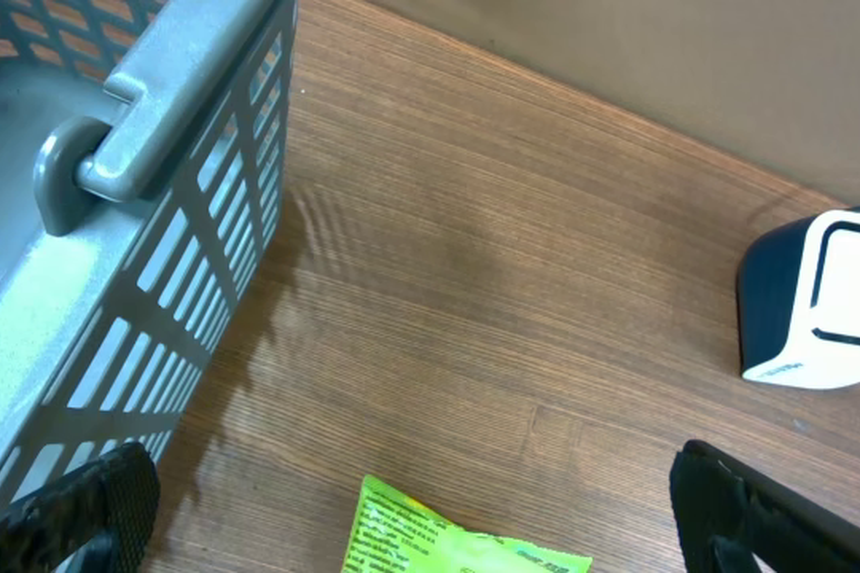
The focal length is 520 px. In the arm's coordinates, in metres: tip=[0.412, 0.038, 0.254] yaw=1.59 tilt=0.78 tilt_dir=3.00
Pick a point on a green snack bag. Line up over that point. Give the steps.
Green snack bag: pixel (406, 541)
Spot straight below the gripper: (352, 458)
Gap right in the image ≈ 0.033 m
Gap up in the image ≈ -0.047 m
Image right, in the arm's axes = (cos(yaw), sin(yaw)) = (cos(1.59), sin(1.59)) = (-0.019, 1.000)
Image up, in the arm's axes = (-sin(yaw), cos(yaw)) = (-1.000, -0.019)
Move = gap right * image right + gap up * image up = 0.033 * (-0.019, 1.000) + (-0.047) * (-1.000, -0.019) = (0.046, 0.034) m
Target = tip + move = (0.412, 0.038) + (0.046, 0.034) = (0.458, 0.072) m
Distance to move = sqrt(0.046^2 + 0.034^2) = 0.057 m
Lined up before the move (within 0.02 m)? 0.057 >= 0.02, so no
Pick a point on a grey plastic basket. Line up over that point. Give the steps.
Grey plastic basket: pixel (94, 190)
Spot straight below the gripper: (352, 458)
Gap right in the image ≈ -0.072 m
Gap up in the image ≈ 0.059 m
Image right, in the arm's axes = (cos(yaw), sin(yaw)) = (cos(1.59), sin(1.59)) = (-0.019, 1.000)
Image up, in the arm's axes = (-sin(yaw), cos(yaw)) = (-1.000, -0.019)
Move = gap right * image right + gap up * image up = -0.072 * (-0.019, 1.000) + 0.059 * (-1.000, -0.019) = (-0.058, -0.073) m
Target = tip + move = (0.412, 0.038) + (-0.058, -0.073) = (0.354, -0.035) m
Distance to move = sqrt((-0.058)^2 + (-0.073)^2) = 0.093 m
Lined up before the move (within 0.02 m)? 0.093 >= 0.02, so no
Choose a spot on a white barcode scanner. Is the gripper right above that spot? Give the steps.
White barcode scanner: pixel (827, 268)
Spot straight below the gripper: (352, 458)
Gap right in the image ≈ 0.320 m
Gap up in the image ≈ 0.130 m
Image right, in the arm's axes = (cos(yaw), sin(yaw)) = (cos(1.59), sin(1.59)) = (-0.019, 1.000)
Image up, in the arm's axes = (-sin(yaw), cos(yaw)) = (-1.000, -0.019)
Move = gap right * image right + gap up * image up = 0.320 * (-0.019, 1.000) + 0.130 * (-1.000, -0.019) = (-0.136, 0.318) m
Target = tip + move = (0.412, 0.038) + (-0.136, 0.318) = (0.276, 0.356) m
Distance to move = sqrt((-0.136)^2 + 0.318^2) = 0.346 m
Lined up (within 0.02 m)? 0.346 >= 0.02, so no
